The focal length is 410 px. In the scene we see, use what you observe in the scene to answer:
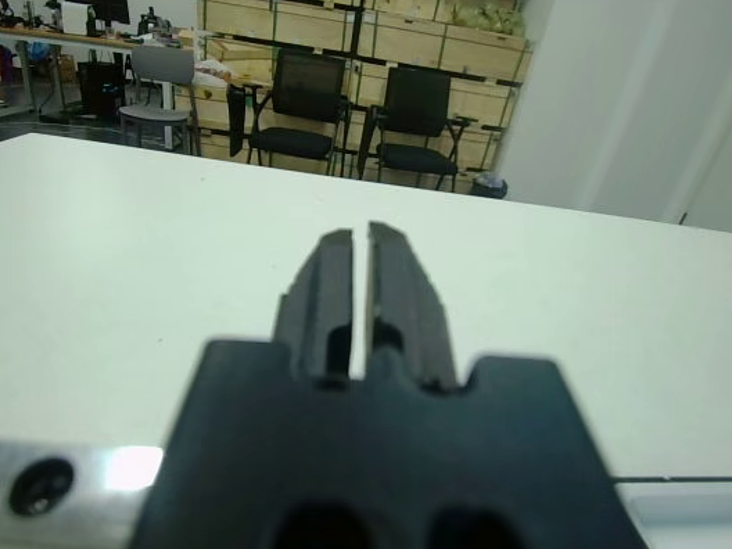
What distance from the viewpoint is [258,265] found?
0.376m

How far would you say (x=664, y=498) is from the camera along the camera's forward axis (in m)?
0.198

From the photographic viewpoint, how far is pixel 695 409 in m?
0.292

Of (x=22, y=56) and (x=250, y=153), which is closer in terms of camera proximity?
(x=250, y=153)

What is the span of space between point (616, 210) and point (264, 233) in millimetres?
2909

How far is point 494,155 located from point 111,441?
297.0 centimetres

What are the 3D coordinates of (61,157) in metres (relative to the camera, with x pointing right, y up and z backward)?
(-0.424, 0.163, -0.555)

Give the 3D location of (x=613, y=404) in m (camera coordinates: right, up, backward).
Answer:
(0.168, -0.088, -0.284)

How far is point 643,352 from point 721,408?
63 mm

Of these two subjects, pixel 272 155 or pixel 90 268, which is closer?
pixel 90 268

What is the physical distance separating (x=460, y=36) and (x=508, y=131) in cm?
66.1

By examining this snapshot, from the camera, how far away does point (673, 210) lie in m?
2.635

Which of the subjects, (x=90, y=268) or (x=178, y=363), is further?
(x=90, y=268)

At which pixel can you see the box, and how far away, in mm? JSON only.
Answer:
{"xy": [711, 524], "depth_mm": 207}

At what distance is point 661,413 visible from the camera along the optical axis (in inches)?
11.12

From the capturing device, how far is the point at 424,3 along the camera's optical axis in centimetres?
262.6

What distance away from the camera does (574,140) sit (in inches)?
103.73

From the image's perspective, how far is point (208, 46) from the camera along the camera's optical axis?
9.016 feet
